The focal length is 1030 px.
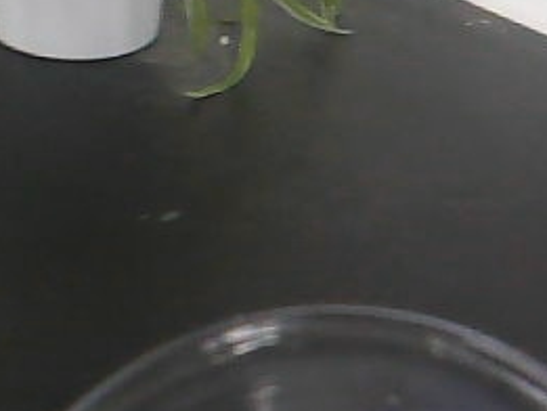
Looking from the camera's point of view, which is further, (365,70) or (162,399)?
(365,70)

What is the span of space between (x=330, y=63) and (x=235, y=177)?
0.224 metres

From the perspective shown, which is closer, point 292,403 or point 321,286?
point 292,403

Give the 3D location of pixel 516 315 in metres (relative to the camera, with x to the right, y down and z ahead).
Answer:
(0.150, 0.068, 0.635)

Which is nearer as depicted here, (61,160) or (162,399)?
(162,399)

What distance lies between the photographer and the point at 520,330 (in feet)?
2.036

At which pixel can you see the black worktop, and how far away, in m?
(283, 193), 0.740 m

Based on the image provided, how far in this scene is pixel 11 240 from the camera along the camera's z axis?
0.671 metres

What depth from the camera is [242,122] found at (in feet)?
2.718

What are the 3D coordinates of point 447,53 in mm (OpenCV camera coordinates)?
(166, -145, 985)

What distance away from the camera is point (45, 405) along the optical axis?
21.31 inches

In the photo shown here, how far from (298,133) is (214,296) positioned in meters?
0.227

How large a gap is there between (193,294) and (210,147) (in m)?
0.186

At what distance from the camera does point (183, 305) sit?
0.622 meters

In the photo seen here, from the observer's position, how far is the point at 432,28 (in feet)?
3.371

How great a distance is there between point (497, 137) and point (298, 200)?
20.8cm

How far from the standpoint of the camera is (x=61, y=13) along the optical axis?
0.853 metres

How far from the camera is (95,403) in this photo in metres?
0.110
